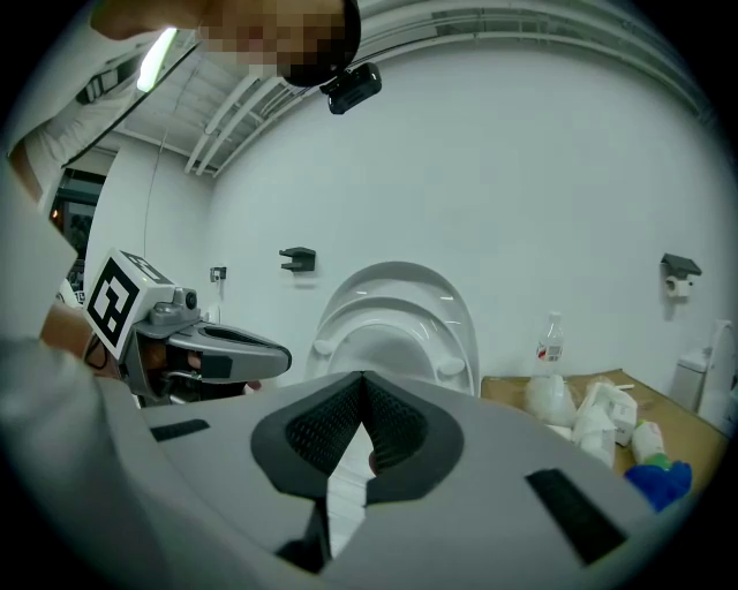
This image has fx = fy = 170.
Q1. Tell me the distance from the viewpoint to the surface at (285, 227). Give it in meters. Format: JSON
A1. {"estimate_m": 0.930}

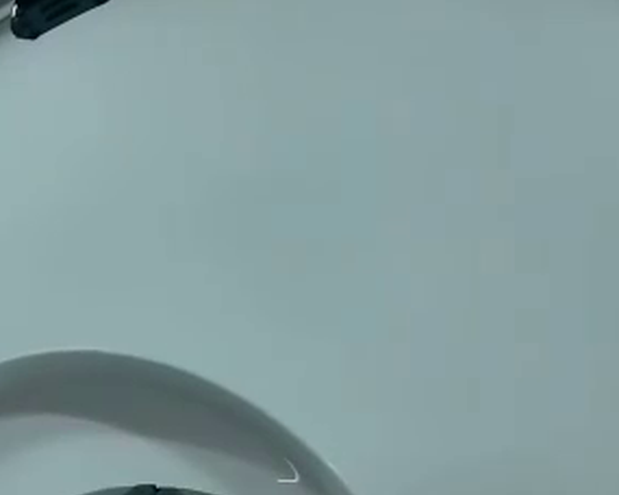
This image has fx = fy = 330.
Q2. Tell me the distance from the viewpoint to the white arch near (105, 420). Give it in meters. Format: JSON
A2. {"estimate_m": 0.133}

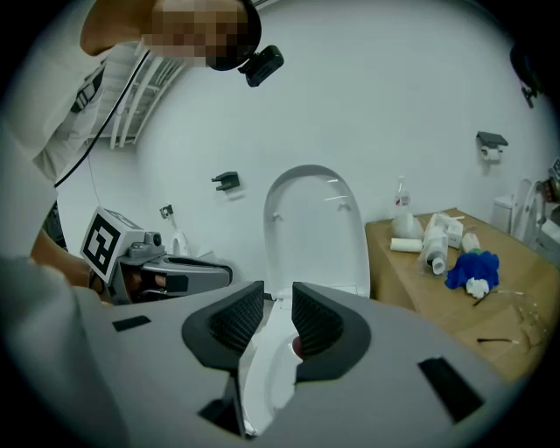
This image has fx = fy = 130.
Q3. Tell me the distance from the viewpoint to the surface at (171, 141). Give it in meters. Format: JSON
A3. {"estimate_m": 1.049}

